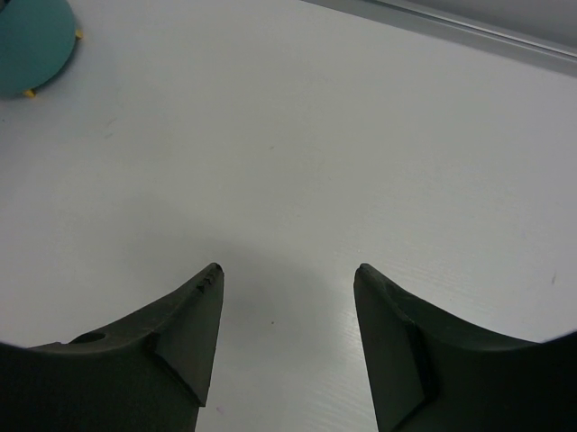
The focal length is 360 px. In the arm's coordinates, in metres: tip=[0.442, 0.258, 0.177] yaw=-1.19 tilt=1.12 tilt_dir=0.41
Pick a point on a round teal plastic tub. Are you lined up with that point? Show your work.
Round teal plastic tub: at (37, 27)
Where the gripper would land if it went straight down: (304, 298)
Offset right in the picture ≈ -0.249 m
Offset up in the picture ≈ 0.255 m
Picture right, in the arm's axes = (cos(yaw), sin(yaw)) = (cos(-1.19), sin(-1.19)) = (0.372, -0.928)
Picture up, in the arm's axes = (-sin(yaw), cos(yaw)) = (0.928, 0.372)
Move = offset right × picture right + offset up × picture up = -0.249 × (0.372, -0.928) + 0.255 × (0.928, 0.372) = (0.144, 0.326) m
Target = tip + move = (0.442, 0.258) + (0.144, 0.326) = (0.586, 0.584) m
Length of the move = √(0.144² + 0.326²) = 0.356 m
Lined up (within 0.02 m)? 0.356 ≥ 0.02, so no
